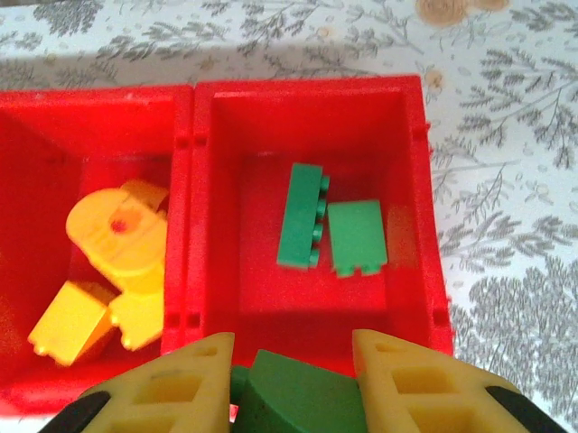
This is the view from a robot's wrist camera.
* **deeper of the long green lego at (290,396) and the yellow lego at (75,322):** The yellow lego
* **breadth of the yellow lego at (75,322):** 39 mm
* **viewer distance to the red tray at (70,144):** 237 mm
